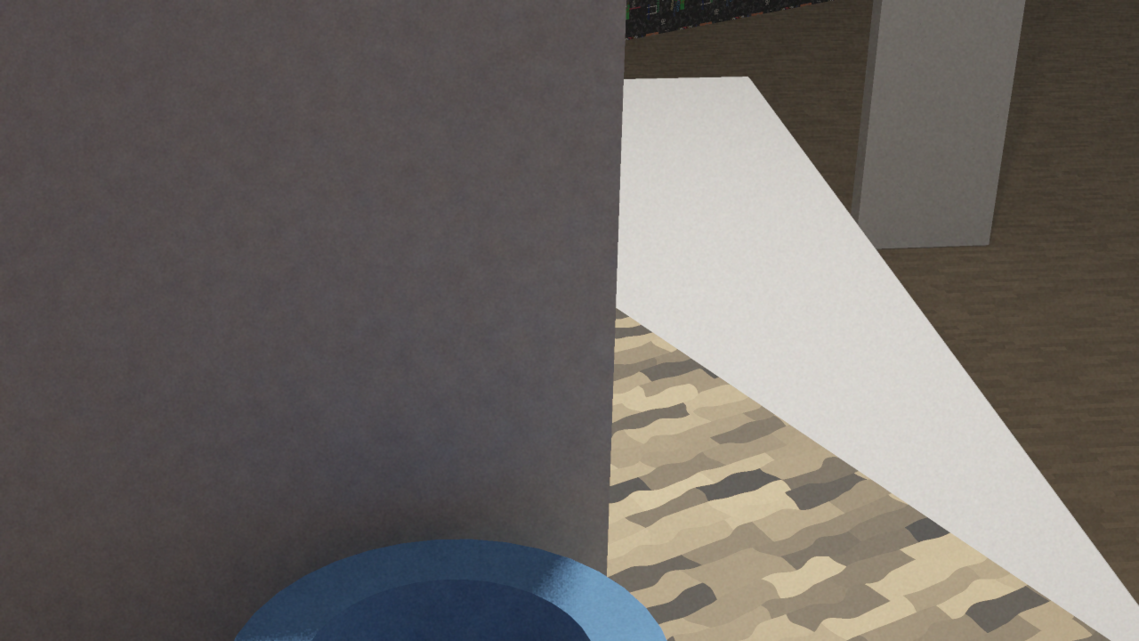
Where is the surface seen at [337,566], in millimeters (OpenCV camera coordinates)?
(-64, 68, 431)

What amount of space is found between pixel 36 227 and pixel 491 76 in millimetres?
122

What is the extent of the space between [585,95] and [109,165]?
0.404 feet

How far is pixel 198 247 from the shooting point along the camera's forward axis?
1.328 ft

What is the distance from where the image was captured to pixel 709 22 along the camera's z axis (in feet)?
12.393

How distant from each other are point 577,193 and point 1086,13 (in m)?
3.816

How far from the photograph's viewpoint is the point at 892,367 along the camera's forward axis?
2.120ft

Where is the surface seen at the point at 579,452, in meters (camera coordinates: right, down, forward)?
(0.003, 0.039, 0.458)

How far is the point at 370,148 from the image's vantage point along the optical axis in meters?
0.403

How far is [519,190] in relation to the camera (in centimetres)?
41.7

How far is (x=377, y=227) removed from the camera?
41.3 centimetres

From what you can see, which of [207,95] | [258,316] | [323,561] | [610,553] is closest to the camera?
[207,95]

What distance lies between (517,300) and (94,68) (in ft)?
0.418

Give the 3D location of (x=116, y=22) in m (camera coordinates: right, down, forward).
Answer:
(-0.110, -0.072, 0.375)

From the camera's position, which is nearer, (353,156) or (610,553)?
(353,156)

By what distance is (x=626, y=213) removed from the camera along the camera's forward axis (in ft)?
2.597

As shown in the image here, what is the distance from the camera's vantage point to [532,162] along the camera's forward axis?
41.4 cm

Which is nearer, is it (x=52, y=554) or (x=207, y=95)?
(x=207, y=95)

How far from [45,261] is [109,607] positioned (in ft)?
0.360

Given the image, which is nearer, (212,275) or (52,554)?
(212,275)

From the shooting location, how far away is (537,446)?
0.454m

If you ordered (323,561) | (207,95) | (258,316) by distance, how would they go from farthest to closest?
(323,561) → (258,316) → (207,95)

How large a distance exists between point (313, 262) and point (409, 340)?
0.036 m
